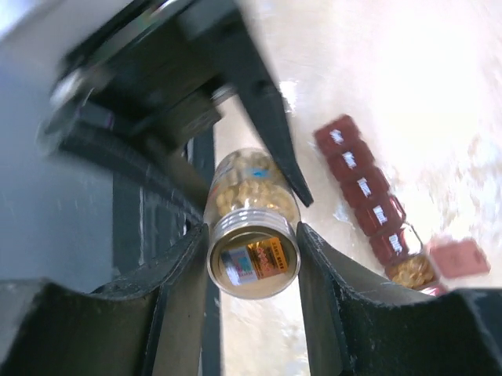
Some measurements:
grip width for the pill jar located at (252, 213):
0.04 m
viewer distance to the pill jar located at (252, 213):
0.13 m
